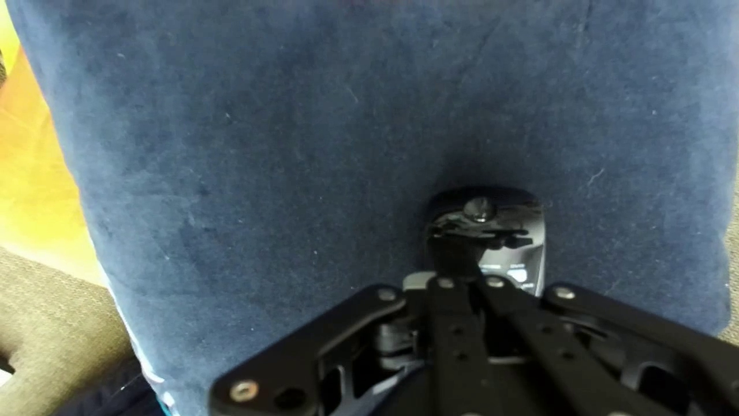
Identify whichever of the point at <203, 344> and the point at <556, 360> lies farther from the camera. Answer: The point at <203, 344>.
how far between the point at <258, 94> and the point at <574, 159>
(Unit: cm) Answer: About 14.2 centimeters.
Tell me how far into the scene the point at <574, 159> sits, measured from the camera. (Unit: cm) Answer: About 19.4 centimeters.
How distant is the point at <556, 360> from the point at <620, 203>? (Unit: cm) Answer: About 14.6 centimeters.
